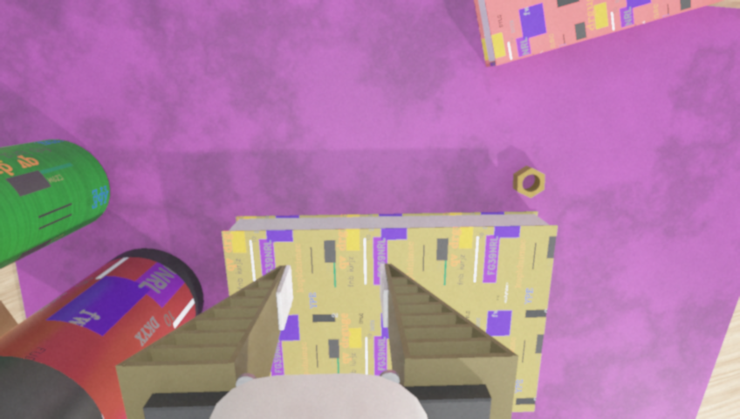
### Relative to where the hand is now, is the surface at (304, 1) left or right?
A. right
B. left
B

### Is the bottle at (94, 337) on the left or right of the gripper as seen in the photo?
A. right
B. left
B

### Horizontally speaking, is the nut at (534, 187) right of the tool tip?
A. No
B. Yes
B

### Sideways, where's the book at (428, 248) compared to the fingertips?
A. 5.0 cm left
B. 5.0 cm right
B

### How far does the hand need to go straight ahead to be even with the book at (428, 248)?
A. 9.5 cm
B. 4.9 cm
B

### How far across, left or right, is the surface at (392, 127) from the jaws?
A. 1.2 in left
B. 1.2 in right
B

